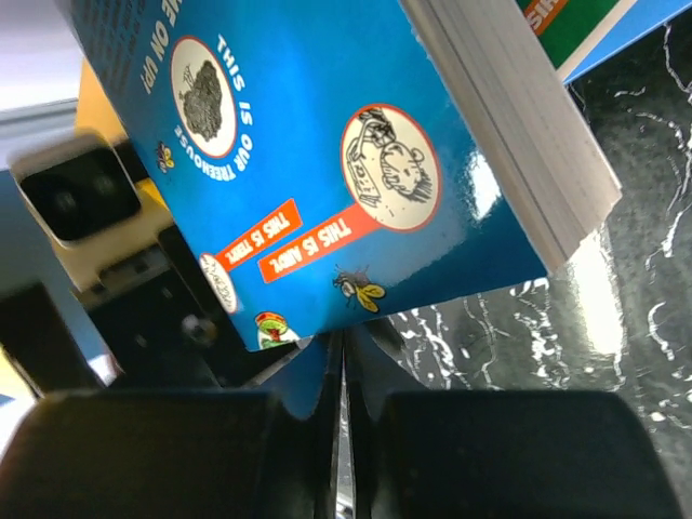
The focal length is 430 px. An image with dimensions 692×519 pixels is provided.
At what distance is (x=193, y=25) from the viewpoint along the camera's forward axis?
0.101 meters

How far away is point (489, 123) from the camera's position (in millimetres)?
69

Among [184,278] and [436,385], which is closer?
[184,278]

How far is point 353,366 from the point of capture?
94 mm

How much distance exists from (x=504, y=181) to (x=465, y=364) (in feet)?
1.119

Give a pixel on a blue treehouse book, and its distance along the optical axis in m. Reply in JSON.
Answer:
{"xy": [324, 162], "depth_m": 0.091}

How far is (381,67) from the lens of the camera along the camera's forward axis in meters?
0.073

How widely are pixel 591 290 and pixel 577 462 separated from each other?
11.16 inches

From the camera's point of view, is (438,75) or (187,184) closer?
(438,75)

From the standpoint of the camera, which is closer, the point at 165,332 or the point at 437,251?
the point at 437,251

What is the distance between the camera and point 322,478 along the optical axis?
0.199ft

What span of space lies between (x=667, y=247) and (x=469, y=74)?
0.232 m

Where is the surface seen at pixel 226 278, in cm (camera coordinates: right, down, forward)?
(-4.3, 0.5, 14.6)

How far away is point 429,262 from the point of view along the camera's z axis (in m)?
0.084

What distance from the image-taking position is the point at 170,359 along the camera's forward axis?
18.8 cm

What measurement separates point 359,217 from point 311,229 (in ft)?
0.055

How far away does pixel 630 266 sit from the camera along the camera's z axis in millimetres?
253

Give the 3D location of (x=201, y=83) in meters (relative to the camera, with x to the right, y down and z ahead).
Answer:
(-0.038, -0.046, 0.108)
